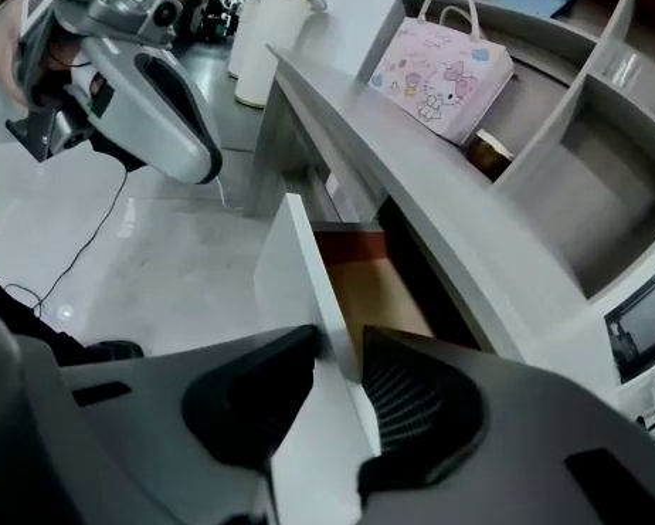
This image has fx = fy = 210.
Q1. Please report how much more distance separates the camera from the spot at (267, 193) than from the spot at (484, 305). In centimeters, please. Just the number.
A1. 80.4

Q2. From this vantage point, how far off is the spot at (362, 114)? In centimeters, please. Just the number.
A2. 19.6

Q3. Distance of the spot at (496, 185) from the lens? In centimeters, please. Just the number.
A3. 29.5

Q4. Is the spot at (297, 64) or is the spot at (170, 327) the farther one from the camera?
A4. spot at (170, 327)

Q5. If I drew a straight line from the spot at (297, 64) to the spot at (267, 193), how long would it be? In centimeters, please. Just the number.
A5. 63.1

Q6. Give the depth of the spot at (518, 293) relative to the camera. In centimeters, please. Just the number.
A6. 10.2

